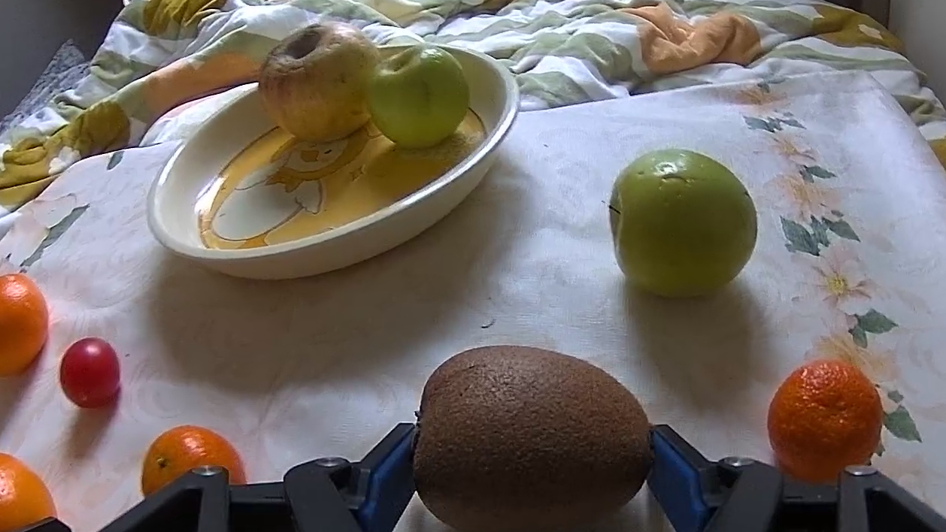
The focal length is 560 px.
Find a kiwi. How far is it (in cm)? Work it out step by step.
Location: (532, 442)
Opposite edges: (416, 441), (649, 441)
Size in the image = 649 - 416 = 233 px
Physical size ≈ 5.1 cm
Distance = focal length * physical size / size in the image = 560 * 5.1 / 233 = 12.3 cm
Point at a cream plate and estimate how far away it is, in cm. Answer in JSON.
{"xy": [189, 177], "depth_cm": 26.9}
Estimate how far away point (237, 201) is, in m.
0.274
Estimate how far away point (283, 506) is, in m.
0.082
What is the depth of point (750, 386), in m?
0.177
